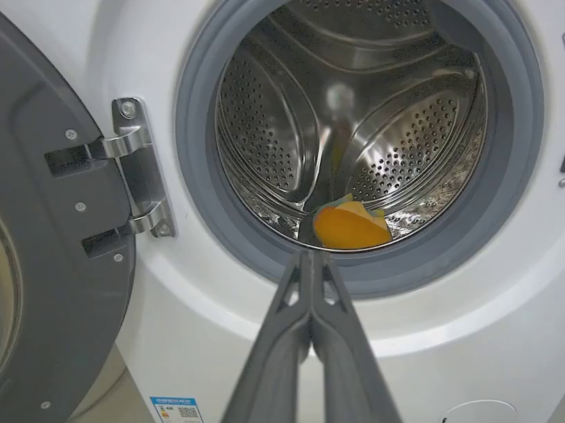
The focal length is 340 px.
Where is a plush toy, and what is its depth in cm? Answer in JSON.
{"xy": [351, 227], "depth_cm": 57.8}
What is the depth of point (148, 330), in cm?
42.2
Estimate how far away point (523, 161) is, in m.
0.313
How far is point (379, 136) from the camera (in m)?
0.647
